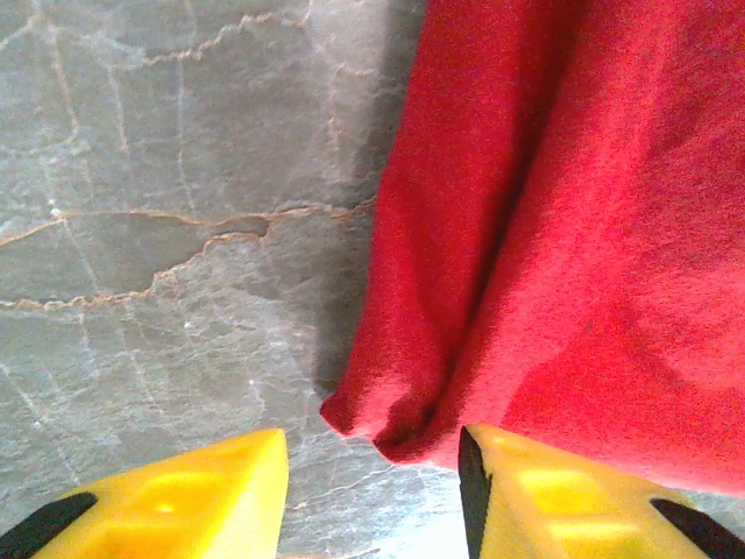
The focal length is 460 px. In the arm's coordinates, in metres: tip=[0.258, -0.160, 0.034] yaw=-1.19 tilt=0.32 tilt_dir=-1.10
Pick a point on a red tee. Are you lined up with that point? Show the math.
Red tee: pixel (547, 233)
Where the gripper would land: (359, 420)
Gap right in the picture: about 0.036 m
Gap up in the picture: about 0.042 m
Picture right, in the arm's axes = (cos(yaw), sin(yaw)) = (cos(-1.19), sin(-1.19)) = (0.372, -0.928)
Picture up, in the arm's axes = (-sin(yaw), cos(yaw)) = (0.928, 0.372)
Move = gap right * picture right + gap up * picture up = 0.036 * (0.372, -0.928) + 0.042 * (0.928, 0.372) = (0.052, -0.018) m
Target = tip + move = (0.258, -0.160) + (0.052, -0.018) = (0.310, -0.178) m
Length of the move = sqrt(0.052^2 + (-0.018)^2) = 0.055 m
Lined up (within 0.02 m)? 0.055 >= 0.02, so no
